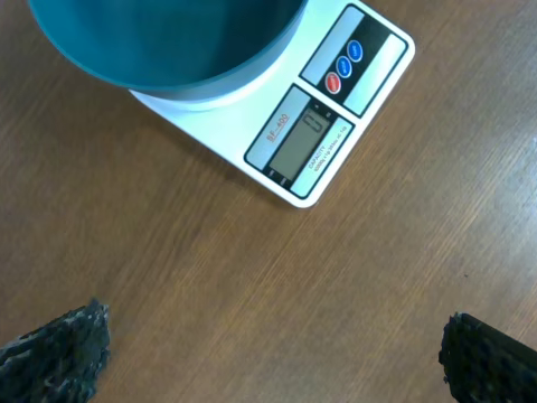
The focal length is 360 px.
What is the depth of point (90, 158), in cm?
29.9
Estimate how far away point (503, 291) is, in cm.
26.6
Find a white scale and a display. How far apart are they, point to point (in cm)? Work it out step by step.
White scale: pixel (284, 128), depth ≈ 26.7 cm
Display: pixel (307, 133), depth ≈ 26.8 cm
Offset across the image ≈ 1.7 cm
Depth offset = 26.8 - 26.7 = 0.1 cm
Total distance = sqrt(offset across the image^2 + depth offset^2) = sqrt(1.7^2 + 0.1^2) = 1.7 cm
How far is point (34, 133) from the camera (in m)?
0.304
